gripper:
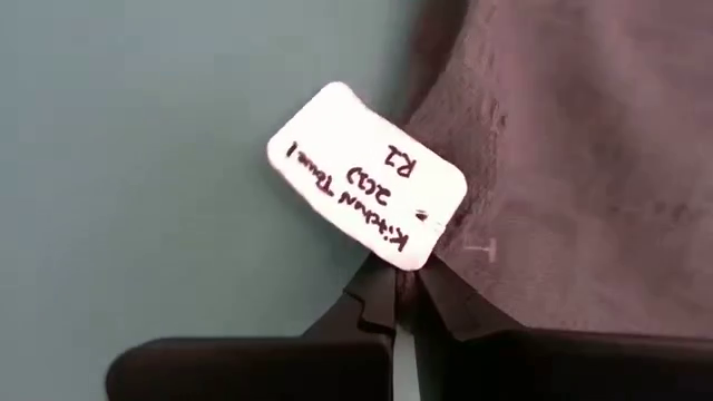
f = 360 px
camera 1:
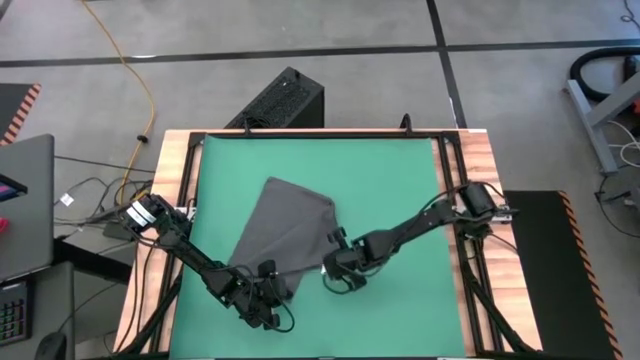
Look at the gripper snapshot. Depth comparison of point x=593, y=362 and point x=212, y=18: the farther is point x=212, y=18.
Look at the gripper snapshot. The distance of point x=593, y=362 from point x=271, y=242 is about 9.1 centimeters.
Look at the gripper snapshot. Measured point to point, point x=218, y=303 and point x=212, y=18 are 8.4 centimeters apart.
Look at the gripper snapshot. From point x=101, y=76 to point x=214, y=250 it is 5.6 centimeters.
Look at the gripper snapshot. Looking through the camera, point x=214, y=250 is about 10.5 centimeters away.
